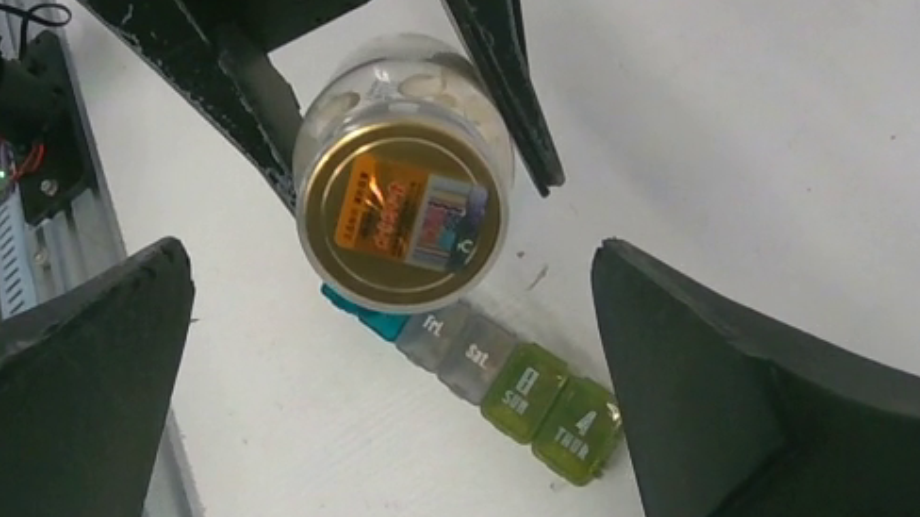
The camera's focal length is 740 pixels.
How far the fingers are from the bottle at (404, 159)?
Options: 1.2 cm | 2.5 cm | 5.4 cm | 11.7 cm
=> 2.5 cm
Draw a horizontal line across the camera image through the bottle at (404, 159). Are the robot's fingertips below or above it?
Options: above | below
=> below
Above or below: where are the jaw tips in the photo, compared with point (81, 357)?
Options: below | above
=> above
